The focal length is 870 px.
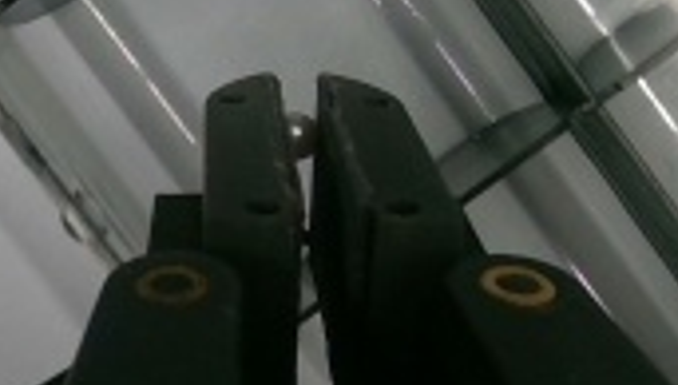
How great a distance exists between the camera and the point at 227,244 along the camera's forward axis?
7.6 centimetres

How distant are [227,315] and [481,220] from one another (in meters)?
0.089

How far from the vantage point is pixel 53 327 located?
0.474 feet

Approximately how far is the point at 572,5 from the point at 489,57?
1.6 cm

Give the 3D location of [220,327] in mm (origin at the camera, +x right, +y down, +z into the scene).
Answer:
(-9, 10, 66)

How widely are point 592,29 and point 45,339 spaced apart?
0.105 metres

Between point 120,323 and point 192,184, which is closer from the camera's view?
point 120,323

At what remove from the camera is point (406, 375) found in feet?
0.265

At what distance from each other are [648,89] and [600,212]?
0.022 meters

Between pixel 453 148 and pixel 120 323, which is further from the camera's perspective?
pixel 453 148

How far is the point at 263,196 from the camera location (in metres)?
0.081

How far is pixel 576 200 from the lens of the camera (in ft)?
0.493

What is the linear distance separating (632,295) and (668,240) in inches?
0.43

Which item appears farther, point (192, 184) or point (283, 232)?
point (192, 184)

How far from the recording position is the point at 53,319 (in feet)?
0.473

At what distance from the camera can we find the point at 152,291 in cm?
6.9

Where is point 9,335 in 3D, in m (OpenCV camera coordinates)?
(-0.056, 0.025, 0.144)

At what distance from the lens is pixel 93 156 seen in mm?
140

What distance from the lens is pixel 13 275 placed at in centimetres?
14.2

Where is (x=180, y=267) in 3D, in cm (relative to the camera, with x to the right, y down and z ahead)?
(-1.3, 0.6, 7.2)
